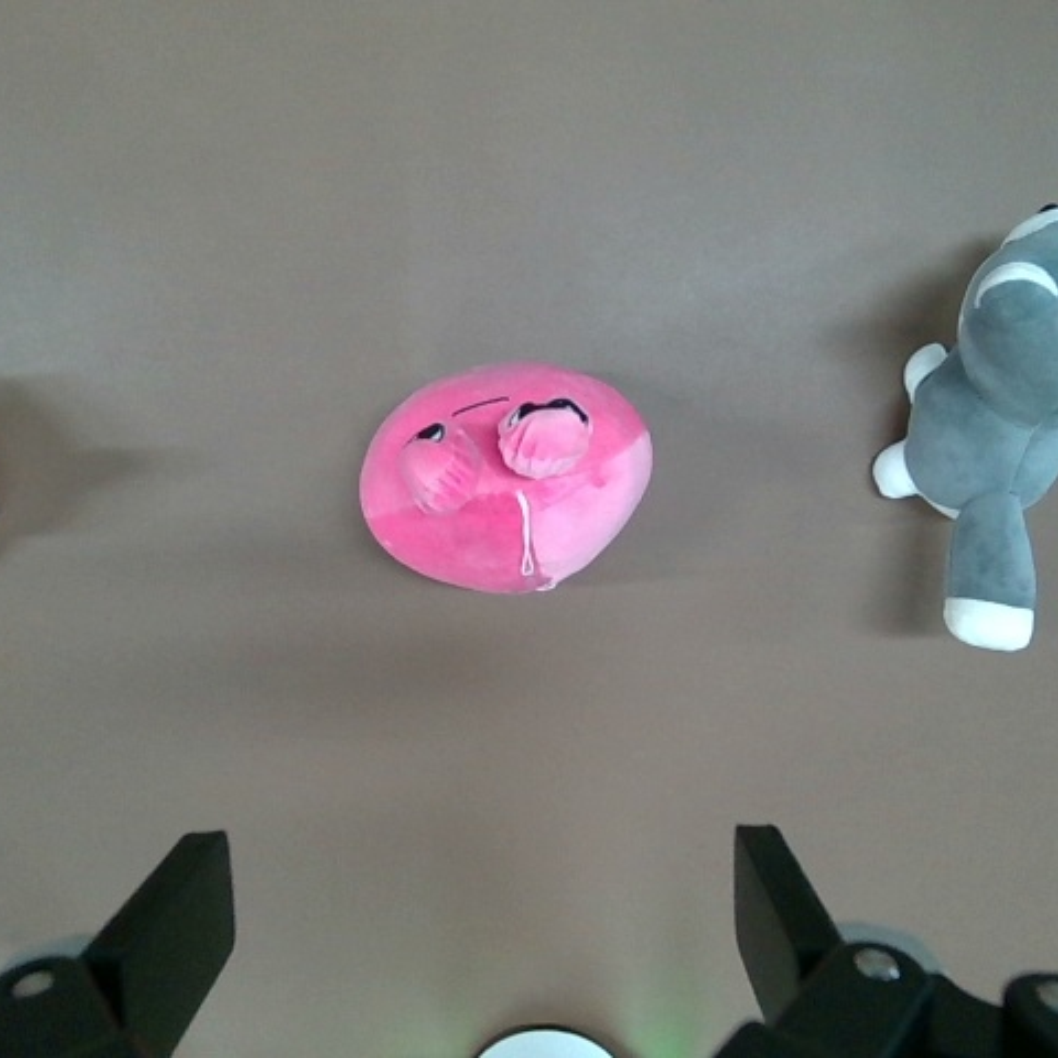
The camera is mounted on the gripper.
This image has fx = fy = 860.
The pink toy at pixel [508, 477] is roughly 18.4cm across.
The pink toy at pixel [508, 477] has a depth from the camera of 48.3cm.
